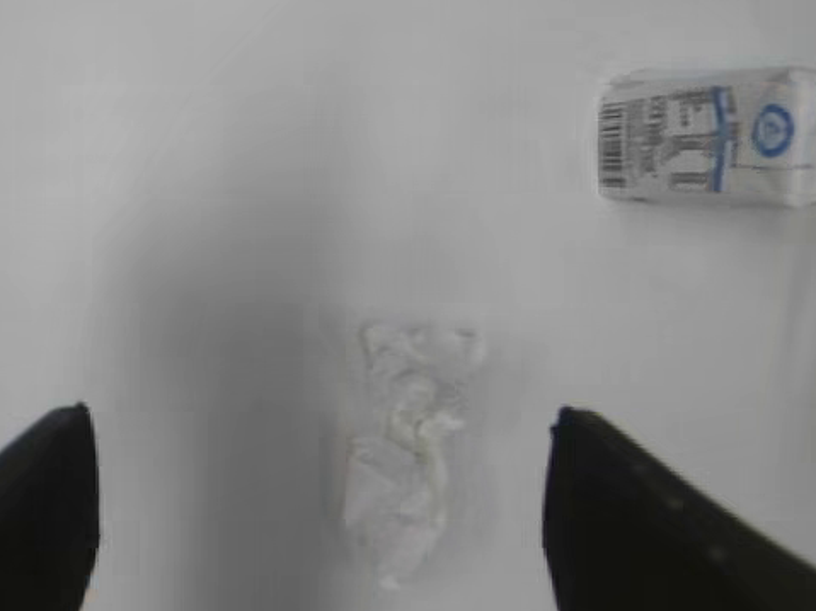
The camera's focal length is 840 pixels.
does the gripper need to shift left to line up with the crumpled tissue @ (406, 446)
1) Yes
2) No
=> 2)
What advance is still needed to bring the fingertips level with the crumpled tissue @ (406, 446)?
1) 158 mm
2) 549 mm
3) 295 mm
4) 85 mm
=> 1)
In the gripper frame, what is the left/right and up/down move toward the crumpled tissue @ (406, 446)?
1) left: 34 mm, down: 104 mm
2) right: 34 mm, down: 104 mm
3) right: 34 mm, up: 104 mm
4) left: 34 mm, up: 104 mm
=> 2)
